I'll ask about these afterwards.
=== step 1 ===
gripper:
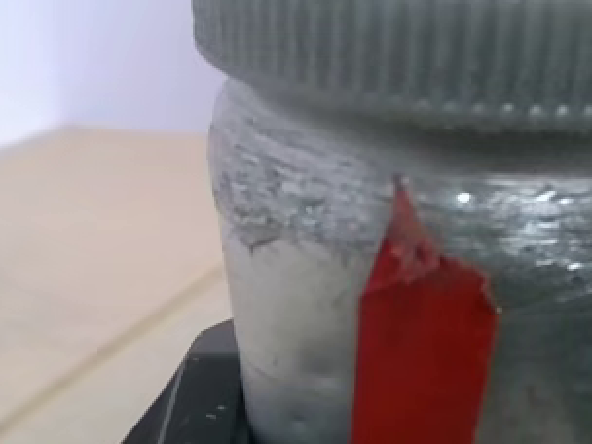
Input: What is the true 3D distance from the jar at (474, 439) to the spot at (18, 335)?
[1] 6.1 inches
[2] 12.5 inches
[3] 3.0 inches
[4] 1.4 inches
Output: 2
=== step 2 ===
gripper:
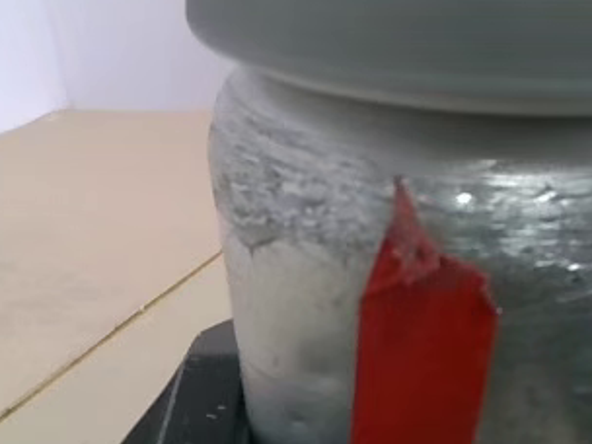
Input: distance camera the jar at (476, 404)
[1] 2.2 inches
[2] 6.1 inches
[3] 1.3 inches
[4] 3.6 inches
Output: 1
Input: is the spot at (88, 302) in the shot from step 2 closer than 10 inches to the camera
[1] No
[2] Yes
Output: 1
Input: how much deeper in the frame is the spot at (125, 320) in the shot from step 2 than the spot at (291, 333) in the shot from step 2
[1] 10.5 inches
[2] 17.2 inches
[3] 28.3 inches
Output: 1
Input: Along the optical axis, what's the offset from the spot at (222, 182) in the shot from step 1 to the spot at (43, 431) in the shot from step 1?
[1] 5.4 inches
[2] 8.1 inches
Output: 2
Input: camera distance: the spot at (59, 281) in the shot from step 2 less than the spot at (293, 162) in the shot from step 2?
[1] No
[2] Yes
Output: 1
